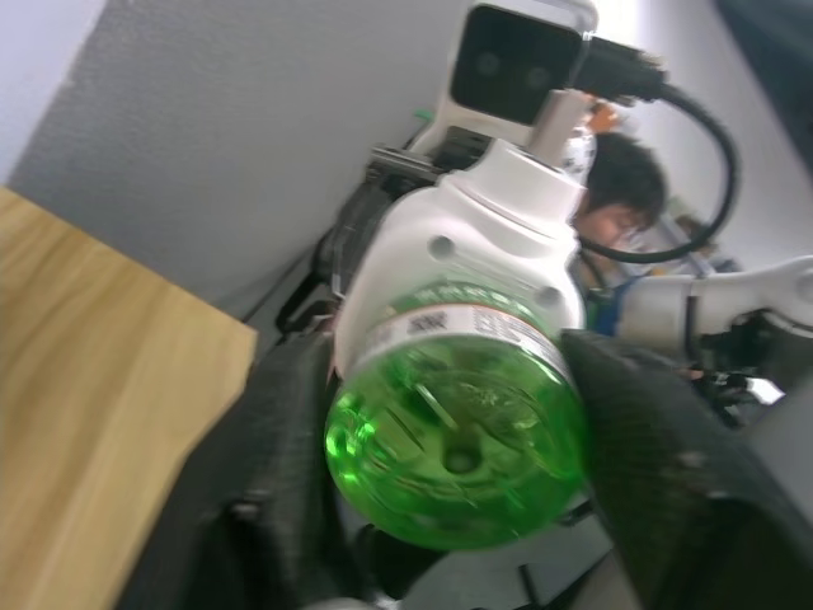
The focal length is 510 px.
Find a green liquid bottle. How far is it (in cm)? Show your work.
Pixel: (455, 435)
Endpoints: (408, 541), (525, 307)
Size in the image = sqrt((525 - 408)**2 + (541 - 307)**2) = 262 px
Actual size ~ 4.6 cm
Distance from the camera = focal length * actual size / size in the image = 510 * 4.6 / 262 = 9.0 cm
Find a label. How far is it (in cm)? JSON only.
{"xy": [436, 320], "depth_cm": 8.1}
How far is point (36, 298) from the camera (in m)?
0.40
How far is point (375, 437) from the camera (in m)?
0.08
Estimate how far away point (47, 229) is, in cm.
45.8
